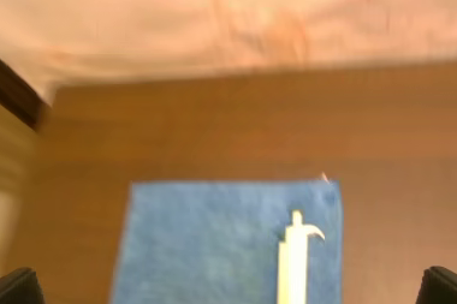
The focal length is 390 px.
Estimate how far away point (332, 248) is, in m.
0.473
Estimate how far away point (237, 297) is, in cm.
47.4
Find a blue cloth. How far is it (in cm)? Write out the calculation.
Pixel: (195, 282)
Edges: (116, 271), (339, 271)
Size in the image = 339 - 116 = 223 px
True size ≈ 28.6 cm
Depth = focal length × true size / size in the image = 390 × 28.6 / 223 = 50.0 cm
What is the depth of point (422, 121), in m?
0.514
